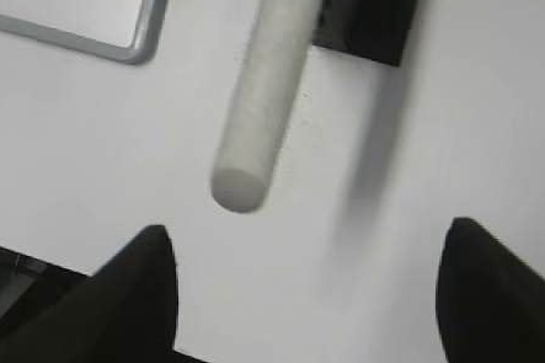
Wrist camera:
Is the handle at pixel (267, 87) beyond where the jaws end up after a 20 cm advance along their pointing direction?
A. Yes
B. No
B.
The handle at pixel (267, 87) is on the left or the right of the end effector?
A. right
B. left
B.
